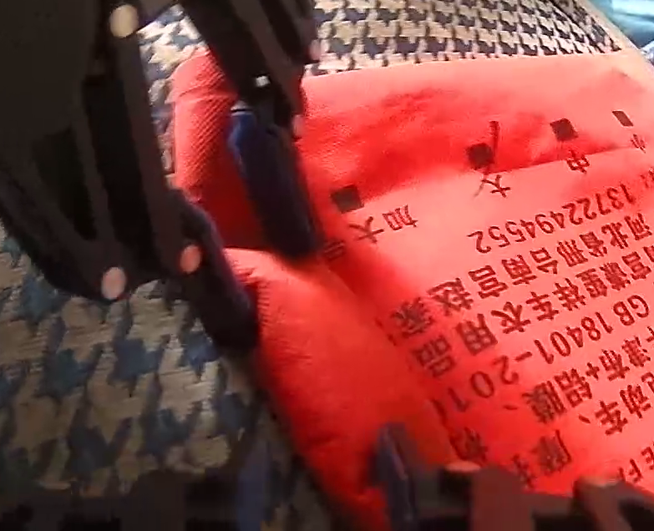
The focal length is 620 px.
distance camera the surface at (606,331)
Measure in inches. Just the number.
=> 9.3
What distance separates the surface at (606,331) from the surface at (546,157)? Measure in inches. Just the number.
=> 3.6
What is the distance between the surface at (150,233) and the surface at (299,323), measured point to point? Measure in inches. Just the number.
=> 2.5
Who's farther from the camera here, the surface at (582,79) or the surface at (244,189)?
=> surface at (582,79)
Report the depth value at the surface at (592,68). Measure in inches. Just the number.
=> 13.0
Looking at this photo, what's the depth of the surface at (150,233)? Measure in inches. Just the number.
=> 5.8
